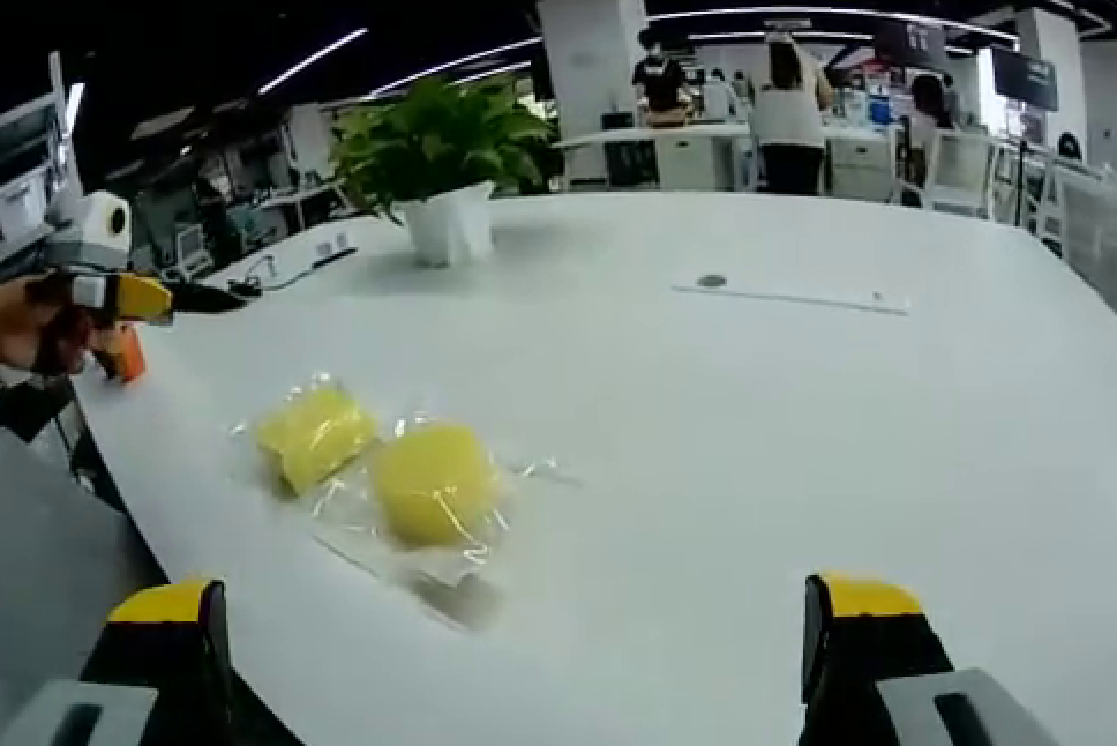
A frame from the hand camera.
[request] From this camera angle, which side of the flat strip should you avoid searching to find the potted plant: right or left?
[reply] right
[request] If a tracker's offset is estimated x minus true x (rightward positive), and it put the estimate on the flat strip when the truth was the square block at <315, 435>, is the offset negative or positive?
[reply] positive
[request] Would the round block at <432, 481> lead if the round block at <432, 481> and the flat strip got reeled in toward the camera together?
[reply] yes
[request] If the robot kept only the right half of the image, would the square block at <315, 435> still be visible?
[reply] no
